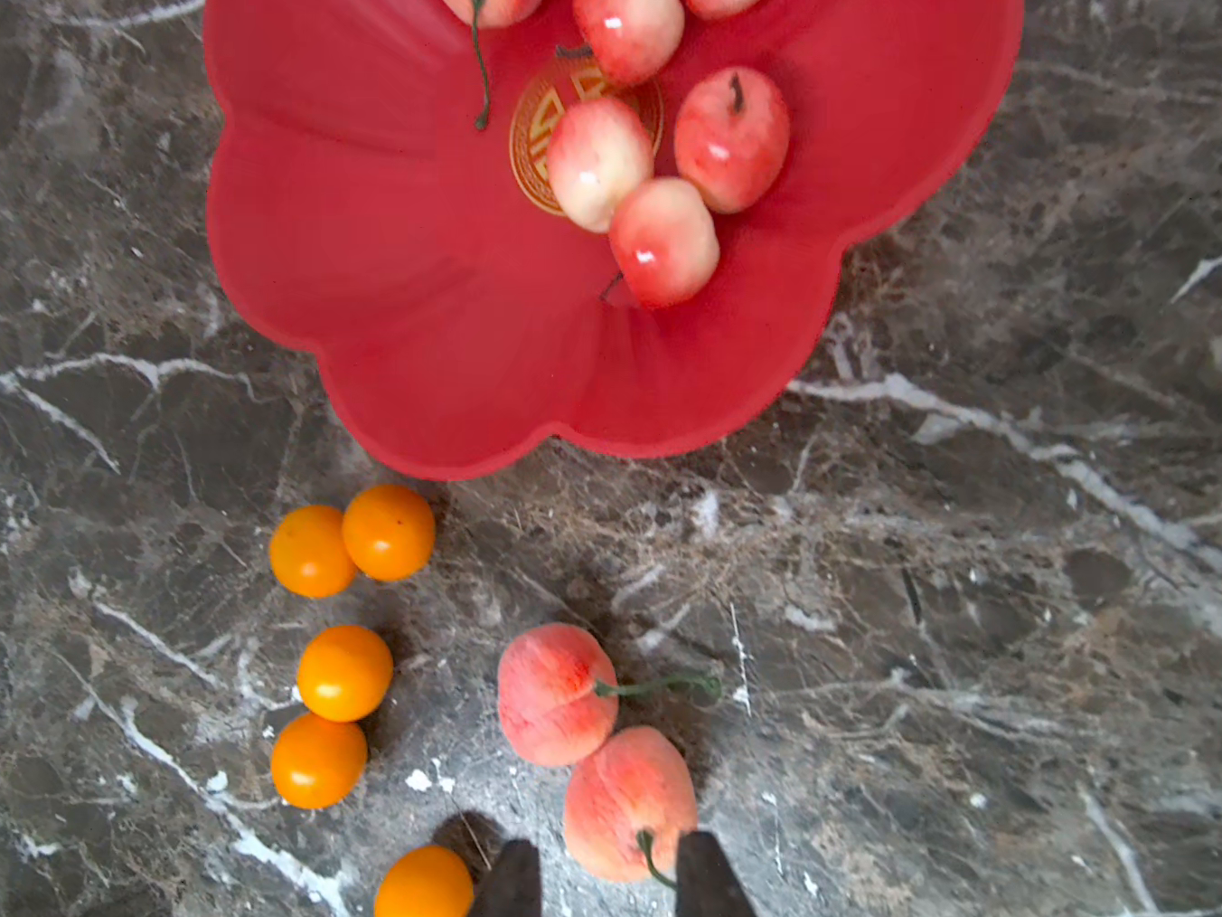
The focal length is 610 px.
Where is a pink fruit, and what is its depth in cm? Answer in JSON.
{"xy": [649, 26], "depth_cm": 18.8}
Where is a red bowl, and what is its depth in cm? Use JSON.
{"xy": [390, 252], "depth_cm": 23.5}
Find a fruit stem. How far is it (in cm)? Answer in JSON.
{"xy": [703, 682], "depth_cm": 20.8}
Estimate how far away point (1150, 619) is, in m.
0.173
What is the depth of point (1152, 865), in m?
0.171
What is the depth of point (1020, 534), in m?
0.183
